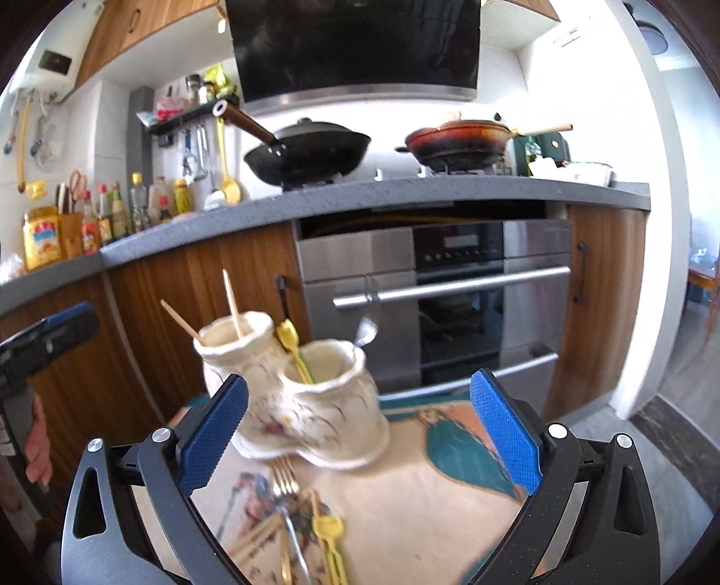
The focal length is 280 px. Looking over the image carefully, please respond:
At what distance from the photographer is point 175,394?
1.763 feet

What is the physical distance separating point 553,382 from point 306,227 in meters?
0.737

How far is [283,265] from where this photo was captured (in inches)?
18.47

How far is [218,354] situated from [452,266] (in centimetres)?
41.9

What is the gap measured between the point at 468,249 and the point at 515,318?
195mm

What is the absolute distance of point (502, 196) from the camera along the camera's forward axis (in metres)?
0.432

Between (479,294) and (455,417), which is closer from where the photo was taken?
(455,417)

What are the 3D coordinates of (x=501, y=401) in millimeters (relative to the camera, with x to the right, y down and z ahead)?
(48, 36, 82)

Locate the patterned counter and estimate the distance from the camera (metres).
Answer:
[428,518], 0.177 metres

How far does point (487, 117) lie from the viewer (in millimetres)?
896

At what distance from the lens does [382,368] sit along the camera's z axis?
1.789 ft

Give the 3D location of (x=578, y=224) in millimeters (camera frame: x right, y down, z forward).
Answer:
(510, -172, 484)

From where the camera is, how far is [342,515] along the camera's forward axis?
193 millimetres

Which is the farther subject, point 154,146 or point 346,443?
point 154,146

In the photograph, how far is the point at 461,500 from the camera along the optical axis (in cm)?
18.7

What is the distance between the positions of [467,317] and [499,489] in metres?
0.377

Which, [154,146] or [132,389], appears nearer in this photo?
[132,389]

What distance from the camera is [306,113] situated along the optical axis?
869 millimetres

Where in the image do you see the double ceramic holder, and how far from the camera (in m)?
(311, 405), 0.213 m
